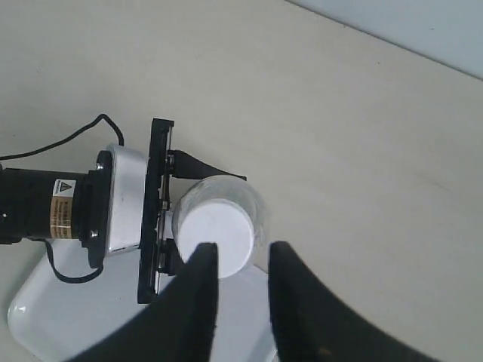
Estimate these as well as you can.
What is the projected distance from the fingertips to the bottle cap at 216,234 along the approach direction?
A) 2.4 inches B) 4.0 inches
A
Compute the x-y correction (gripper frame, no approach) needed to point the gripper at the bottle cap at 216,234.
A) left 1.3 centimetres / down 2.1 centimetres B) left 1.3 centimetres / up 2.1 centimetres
A
